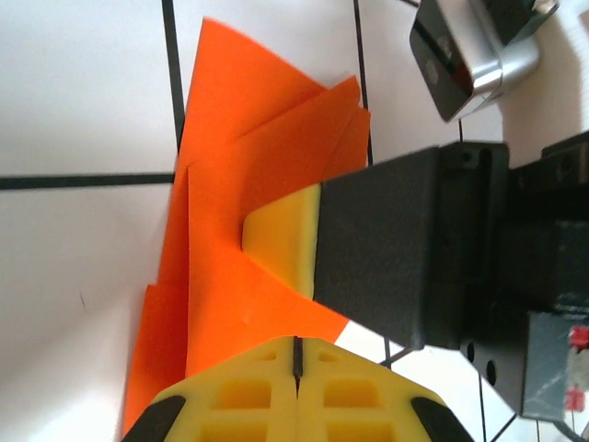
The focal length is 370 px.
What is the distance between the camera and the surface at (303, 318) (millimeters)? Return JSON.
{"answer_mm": 156}
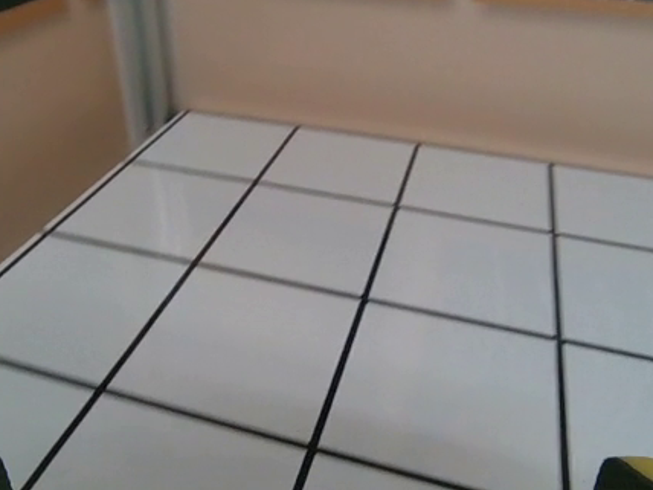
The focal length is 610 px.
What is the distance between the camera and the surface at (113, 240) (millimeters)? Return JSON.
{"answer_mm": 362}
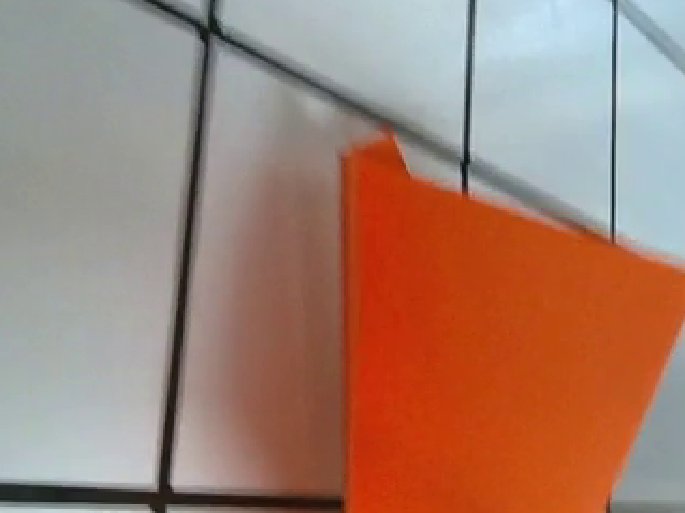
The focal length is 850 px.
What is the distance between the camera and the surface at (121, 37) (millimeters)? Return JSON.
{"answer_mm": 169}
